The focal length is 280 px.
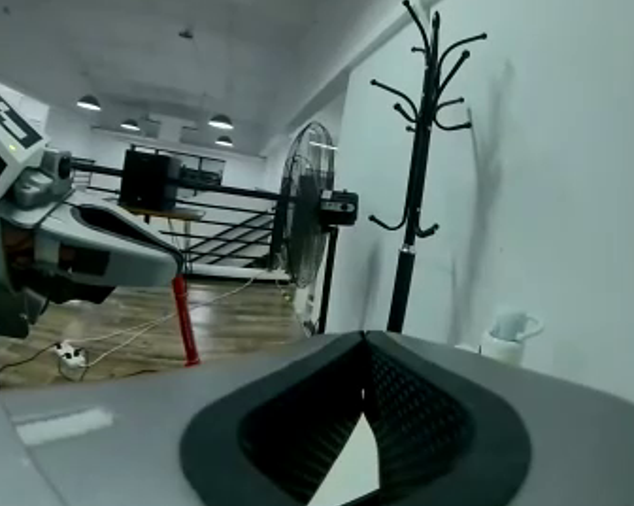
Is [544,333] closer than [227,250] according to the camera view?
Yes

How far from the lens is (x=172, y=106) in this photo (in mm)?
5609

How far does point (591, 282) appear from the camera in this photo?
45.0 cm

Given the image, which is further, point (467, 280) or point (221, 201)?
point (221, 201)

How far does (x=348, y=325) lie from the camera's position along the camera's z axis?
1.650 metres

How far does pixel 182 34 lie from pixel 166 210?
2.884 meters

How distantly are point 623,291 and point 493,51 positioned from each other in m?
0.809

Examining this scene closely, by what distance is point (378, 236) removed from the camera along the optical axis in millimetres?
1386

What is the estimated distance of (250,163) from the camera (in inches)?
212.49

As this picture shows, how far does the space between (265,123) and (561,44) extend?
5.333 meters

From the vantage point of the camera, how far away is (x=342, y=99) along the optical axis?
246.3cm

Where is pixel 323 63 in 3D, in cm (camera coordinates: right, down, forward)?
(1.1, -189.1, 246.4)

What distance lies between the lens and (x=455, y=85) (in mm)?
850

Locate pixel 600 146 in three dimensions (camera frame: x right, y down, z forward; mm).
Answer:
(614, -207, 403)

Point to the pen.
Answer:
(185, 333)

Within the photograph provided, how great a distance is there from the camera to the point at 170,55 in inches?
156.78

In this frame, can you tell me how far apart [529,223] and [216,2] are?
4.154 metres

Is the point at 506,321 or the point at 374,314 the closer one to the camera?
the point at 506,321
